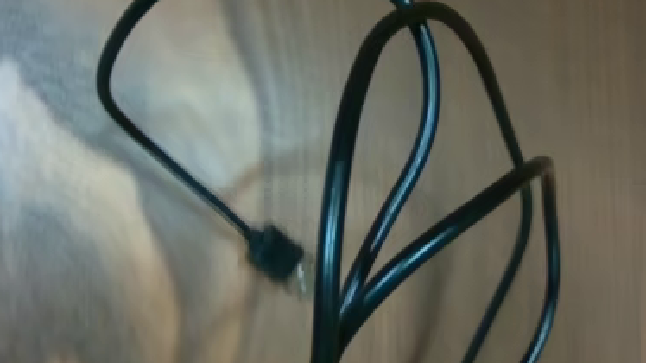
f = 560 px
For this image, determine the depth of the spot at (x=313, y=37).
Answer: Approximately 212 millimetres.
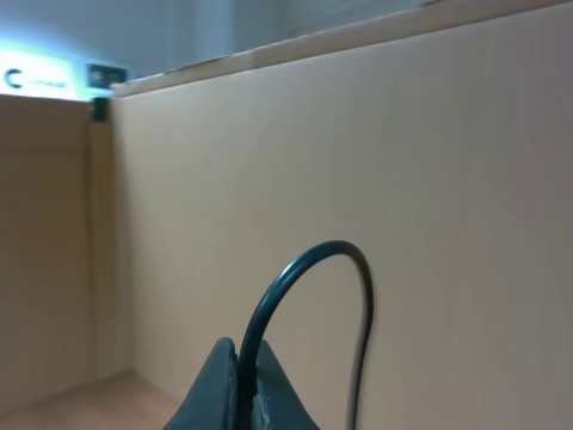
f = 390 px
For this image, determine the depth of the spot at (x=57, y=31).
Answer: Approximately 1935 millimetres.
